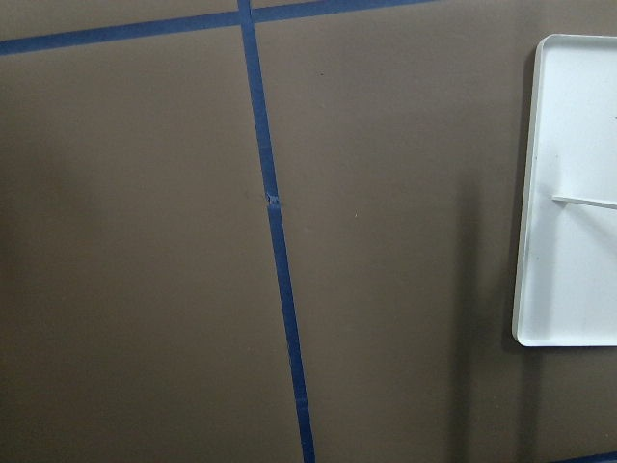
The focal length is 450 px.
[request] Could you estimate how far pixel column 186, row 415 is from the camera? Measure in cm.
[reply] 36.6
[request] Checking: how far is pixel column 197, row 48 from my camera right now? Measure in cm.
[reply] 32.6
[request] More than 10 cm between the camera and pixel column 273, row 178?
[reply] Yes.
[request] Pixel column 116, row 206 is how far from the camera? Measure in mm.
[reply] 339
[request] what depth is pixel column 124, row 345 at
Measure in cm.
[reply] 35.5
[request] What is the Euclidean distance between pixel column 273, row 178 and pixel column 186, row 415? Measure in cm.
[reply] 20.5
